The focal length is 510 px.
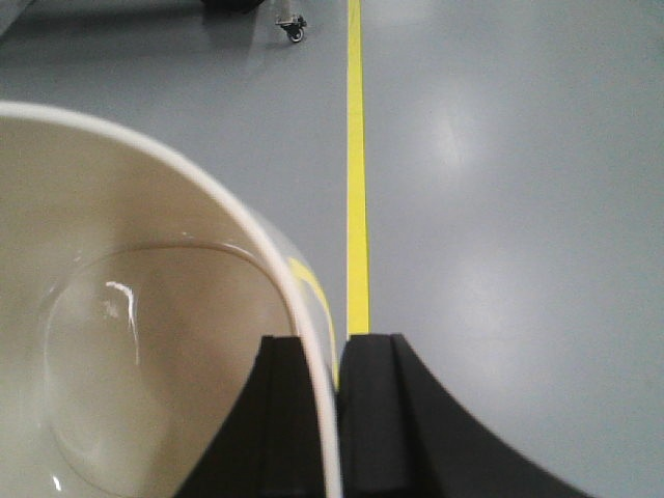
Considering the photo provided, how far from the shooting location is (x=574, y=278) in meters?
1.27

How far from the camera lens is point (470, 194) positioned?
4.873 ft

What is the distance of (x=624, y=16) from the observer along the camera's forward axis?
204.8 centimetres

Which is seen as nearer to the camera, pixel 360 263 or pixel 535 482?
pixel 535 482

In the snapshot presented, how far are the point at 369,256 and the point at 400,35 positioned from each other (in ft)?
3.77

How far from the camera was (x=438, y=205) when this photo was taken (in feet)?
4.81

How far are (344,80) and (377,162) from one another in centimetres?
47.5

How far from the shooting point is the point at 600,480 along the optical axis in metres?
0.97

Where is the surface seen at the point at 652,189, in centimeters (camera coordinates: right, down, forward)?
(89.4, -11.7, 143.7)

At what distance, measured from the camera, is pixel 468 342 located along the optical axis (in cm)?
118.1

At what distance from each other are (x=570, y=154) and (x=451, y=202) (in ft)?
1.36

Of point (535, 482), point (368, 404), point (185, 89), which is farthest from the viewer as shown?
point (185, 89)

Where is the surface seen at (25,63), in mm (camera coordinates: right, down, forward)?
(-1319, -727, 2240)

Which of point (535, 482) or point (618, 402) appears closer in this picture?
point (535, 482)

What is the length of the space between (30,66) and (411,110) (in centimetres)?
165.3

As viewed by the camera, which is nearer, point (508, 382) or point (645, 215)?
point (508, 382)

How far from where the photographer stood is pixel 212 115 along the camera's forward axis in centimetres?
185.1

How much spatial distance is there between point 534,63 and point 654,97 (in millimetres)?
406

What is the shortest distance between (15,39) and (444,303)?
235.1 cm

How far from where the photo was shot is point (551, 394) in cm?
108.7

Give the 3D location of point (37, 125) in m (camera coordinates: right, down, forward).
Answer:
(-0.075, -0.027, 0.133)

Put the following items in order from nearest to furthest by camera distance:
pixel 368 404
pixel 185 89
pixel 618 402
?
pixel 368 404
pixel 618 402
pixel 185 89

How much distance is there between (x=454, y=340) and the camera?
1186 mm
